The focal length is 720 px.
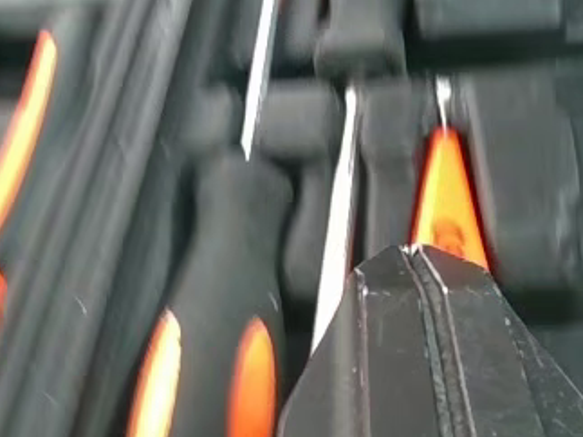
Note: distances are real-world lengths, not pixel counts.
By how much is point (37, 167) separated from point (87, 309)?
42mm

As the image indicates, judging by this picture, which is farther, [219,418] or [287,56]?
[287,56]

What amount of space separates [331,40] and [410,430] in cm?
12.3

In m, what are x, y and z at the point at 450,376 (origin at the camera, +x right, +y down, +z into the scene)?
(0.016, 0.016, 0.071)

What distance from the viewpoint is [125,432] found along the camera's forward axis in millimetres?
128

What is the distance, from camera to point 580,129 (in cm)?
15.6

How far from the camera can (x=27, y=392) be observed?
0.421ft

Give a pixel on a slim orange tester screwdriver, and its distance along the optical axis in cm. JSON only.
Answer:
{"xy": [443, 203], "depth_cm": 13.6}

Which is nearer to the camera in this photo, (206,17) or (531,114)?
(531,114)

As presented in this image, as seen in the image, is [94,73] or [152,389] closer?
[152,389]

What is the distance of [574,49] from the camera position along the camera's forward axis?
0.558 ft

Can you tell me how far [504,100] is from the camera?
0.495 ft

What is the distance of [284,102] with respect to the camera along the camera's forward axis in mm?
164

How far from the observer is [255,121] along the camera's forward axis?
0.535 feet

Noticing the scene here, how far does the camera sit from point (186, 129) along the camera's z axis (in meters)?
0.167

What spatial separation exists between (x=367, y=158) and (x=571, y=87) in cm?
5.4

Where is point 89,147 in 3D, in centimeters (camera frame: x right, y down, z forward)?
(-4.4, -1.6, 16.1)
